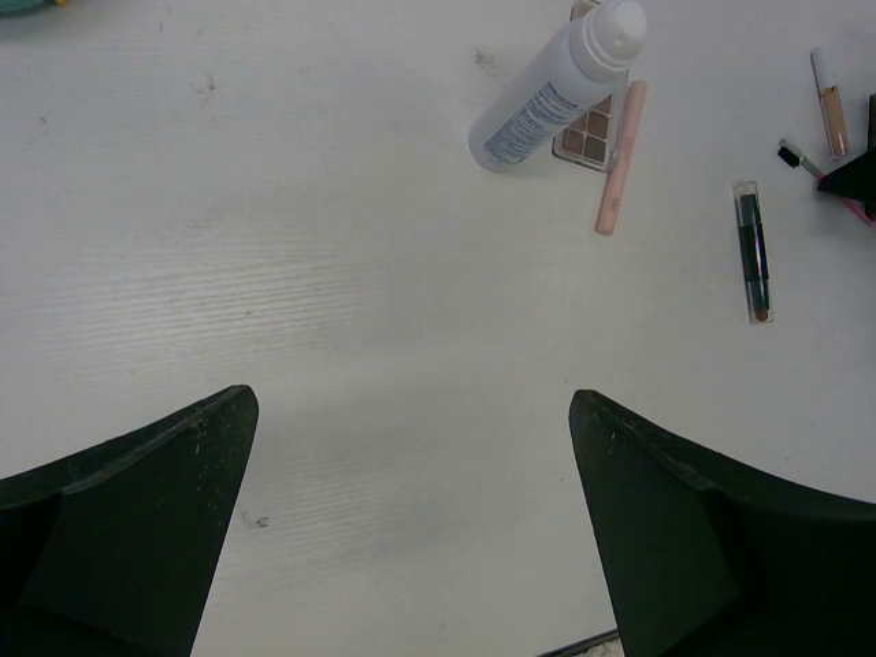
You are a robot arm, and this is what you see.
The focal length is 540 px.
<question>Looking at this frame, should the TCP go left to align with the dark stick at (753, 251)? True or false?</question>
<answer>False.</answer>
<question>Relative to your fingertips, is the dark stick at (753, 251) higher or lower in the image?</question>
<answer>Higher.</answer>
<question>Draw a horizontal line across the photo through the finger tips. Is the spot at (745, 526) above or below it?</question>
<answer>Below.</answer>
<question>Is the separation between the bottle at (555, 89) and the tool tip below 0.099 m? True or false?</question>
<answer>False.</answer>
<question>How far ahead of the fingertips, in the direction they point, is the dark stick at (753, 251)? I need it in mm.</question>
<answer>262 mm.</answer>
